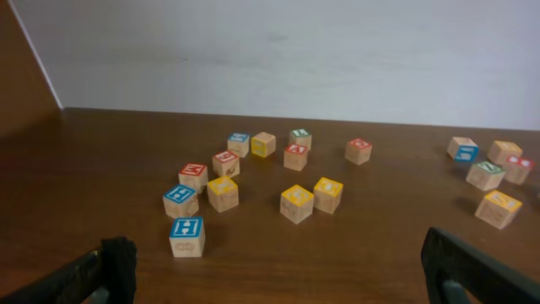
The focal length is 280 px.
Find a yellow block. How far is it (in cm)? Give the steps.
Position in the image: (297, 194)
Edges: (288, 188), (306, 201)
Apparent span = √((306 - 288)² + (201 - 188)²) = 22 px
Actual span ≈ 2.8 cm
Distance from the camera = focal length × actual span / apparent span = 280 × 2.8 / 22 = 35.6 cm
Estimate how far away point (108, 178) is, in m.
0.418
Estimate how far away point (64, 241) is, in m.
0.311
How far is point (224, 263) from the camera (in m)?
0.290
